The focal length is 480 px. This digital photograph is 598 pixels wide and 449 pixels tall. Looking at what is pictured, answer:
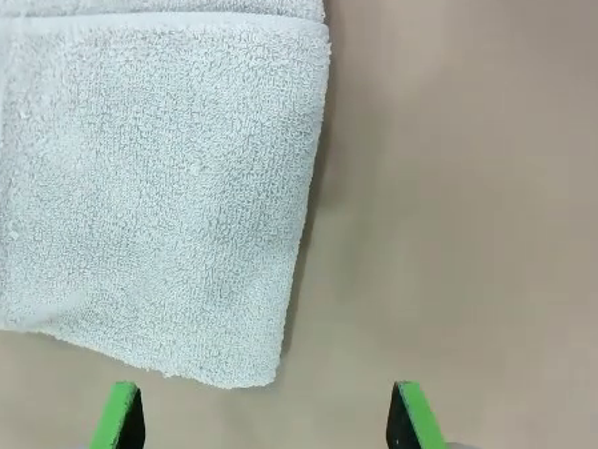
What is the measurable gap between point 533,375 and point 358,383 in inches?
3.34

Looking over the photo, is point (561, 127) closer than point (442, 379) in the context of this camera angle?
Yes

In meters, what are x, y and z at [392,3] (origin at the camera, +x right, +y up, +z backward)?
(0.038, 0.087, -0.175)

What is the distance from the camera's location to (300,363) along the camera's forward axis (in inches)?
8.68

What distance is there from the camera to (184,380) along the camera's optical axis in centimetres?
23.5

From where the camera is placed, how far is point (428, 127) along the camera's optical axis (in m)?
0.185

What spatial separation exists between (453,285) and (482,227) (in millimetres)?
28

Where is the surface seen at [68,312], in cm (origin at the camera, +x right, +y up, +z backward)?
(-11.4, -4.2, -21.8)

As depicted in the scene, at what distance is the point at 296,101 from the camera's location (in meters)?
0.182

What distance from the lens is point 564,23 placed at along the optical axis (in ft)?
0.538

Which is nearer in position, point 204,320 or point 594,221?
point 594,221

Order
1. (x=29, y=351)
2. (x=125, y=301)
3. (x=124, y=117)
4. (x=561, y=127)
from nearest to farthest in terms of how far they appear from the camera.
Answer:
(x=561, y=127) → (x=124, y=117) → (x=125, y=301) → (x=29, y=351)

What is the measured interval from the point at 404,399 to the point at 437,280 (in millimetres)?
87

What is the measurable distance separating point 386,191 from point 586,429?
163 millimetres

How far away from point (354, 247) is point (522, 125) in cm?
8.6

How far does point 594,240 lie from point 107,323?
0.752 ft

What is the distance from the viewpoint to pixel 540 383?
0.202 metres

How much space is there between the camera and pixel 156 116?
0.192m

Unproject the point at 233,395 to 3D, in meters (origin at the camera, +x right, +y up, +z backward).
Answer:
(-0.032, -0.086, -0.232)

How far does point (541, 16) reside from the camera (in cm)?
16.6

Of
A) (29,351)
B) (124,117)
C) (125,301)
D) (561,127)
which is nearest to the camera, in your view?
(561,127)

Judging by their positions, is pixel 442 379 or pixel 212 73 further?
pixel 442 379

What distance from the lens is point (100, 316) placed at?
219mm
